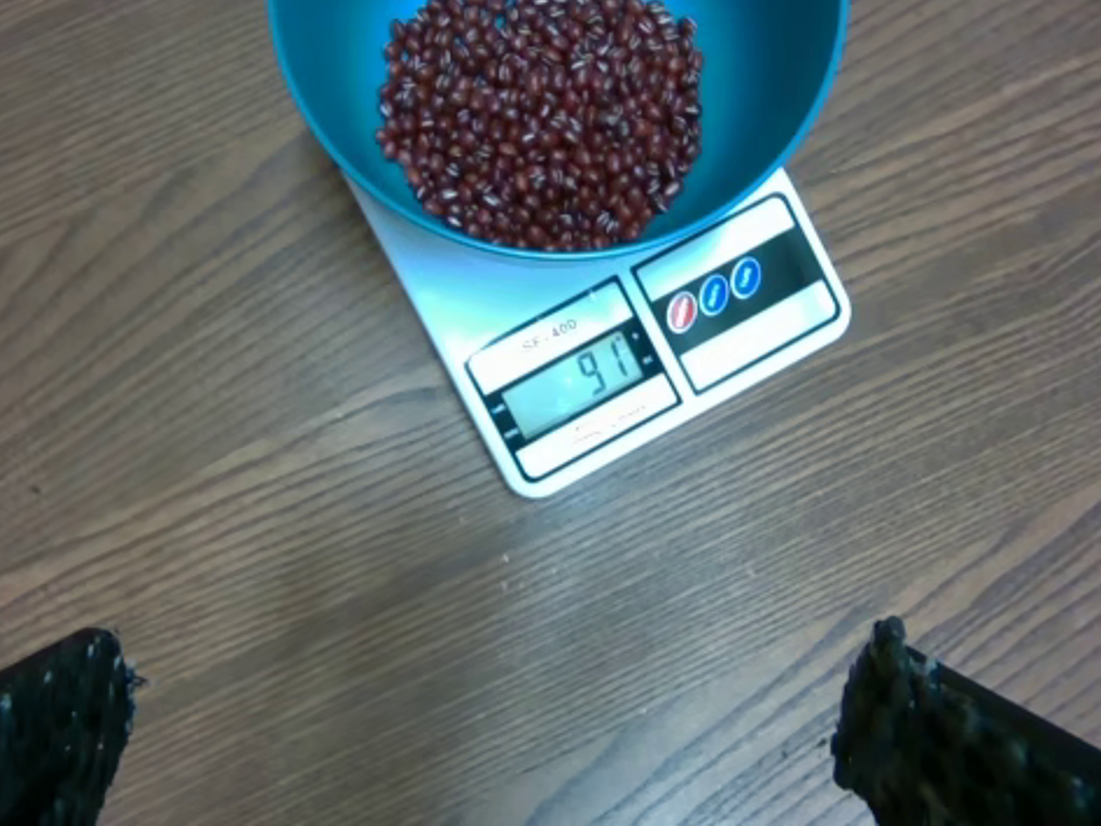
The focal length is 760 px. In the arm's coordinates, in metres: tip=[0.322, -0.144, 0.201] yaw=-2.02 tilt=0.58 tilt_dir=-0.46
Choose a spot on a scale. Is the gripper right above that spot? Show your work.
Scale: at (661, 362)
Spot straight below the gripper: (491, 556)
Gap right in the picture ≈ 0.064 m
Gap up in the picture ≈ 0.076 m
Picture right, in the arm's axes = (cos(yaw), sin(yaw)) = (cos(-2.02), sin(-2.02)) = (-0.434, -0.901)
Picture up, in the arm's axes = (-sin(yaw), cos(yaw)) = (0.901, -0.434)
Move = gap right * picture right + gap up * picture up = 0.064 * (-0.434, -0.901) + 0.076 * (0.901, -0.434) = (0.041, -0.091) m
Goal = tip + move = (0.322, -0.144) + (0.041, -0.091) = (0.363, -0.235) m
Length of the move = sqrt(0.041^2 + (-0.091)^2) = 0.100 m
Lined up (within 0.02 m)? 0.100 >= 0.02, so no
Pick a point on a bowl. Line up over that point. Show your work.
Bowl: at (777, 82)
Spot straight below the gripper: (491, 556)
Gap right in the picture ≈ 0.091 m
Gap up in the picture ≈ 0.159 m
Picture right, in the arm's axes = (cos(yaw), sin(yaw)) = (cos(-2.02), sin(-2.02)) = (-0.434, -0.901)
Picture up, in the arm's axes = (-sin(yaw), cos(yaw)) = (0.901, -0.434)
Move = gap right * picture right + gap up * picture up = 0.091 * (-0.434, -0.901) + 0.159 * (0.901, -0.434) = (0.104, -0.151) m
Goal = tip + move = (0.322, -0.144) + (0.104, -0.151) = (0.426, -0.295) m
Length of the move = sqrt(0.104^2 + (-0.151)^2) = 0.183 m
Already lined up (within 0.02 m)? 0.183 >= 0.02, so no
